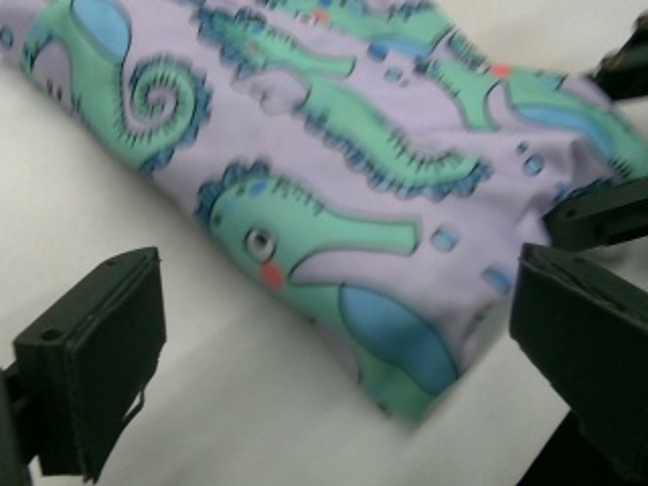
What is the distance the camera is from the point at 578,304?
0.254ft

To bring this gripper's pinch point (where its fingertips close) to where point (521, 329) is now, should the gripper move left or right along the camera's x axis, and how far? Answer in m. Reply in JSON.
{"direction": "right", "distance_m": 0.039}

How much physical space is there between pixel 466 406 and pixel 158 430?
0.291ft

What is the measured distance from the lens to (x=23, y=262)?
128 millimetres

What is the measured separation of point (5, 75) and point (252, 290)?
0.447 ft

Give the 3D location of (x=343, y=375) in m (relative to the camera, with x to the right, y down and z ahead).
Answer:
(0.005, 0.039, 0.131)

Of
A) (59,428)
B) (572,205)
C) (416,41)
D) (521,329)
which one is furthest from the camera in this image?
(416,41)

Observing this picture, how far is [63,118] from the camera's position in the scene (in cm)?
16.1

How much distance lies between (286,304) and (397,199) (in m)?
0.048

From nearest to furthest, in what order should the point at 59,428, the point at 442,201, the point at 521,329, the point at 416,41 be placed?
the point at 59,428 < the point at 521,329 < the point at 442,201 < the point at 416,41

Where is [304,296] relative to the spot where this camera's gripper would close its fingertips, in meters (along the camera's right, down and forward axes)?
(-0.007, 0.007, 0.005)

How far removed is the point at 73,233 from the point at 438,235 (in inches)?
4.44

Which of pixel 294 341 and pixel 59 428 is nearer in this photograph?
pixel 59 428

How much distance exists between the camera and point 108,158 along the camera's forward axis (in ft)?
0.509

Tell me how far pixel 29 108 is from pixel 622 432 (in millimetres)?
200

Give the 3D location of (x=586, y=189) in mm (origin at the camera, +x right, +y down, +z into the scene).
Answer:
(89, -18, 156)

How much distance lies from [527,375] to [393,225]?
6.9 cm

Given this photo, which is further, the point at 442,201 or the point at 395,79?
the point at 395,79

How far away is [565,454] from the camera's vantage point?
13.1 cm

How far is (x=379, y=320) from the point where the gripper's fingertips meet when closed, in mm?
18

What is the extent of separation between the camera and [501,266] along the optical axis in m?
0.107

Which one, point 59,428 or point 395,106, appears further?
point 395,106

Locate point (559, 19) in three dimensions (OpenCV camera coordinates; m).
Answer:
(0.148, -0.141, 0.286)

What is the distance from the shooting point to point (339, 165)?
0.132m

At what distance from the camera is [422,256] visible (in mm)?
118

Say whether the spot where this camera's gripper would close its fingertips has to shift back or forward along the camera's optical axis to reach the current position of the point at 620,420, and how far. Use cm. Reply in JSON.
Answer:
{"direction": "back", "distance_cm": 4.4}

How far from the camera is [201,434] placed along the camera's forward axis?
11.4cm
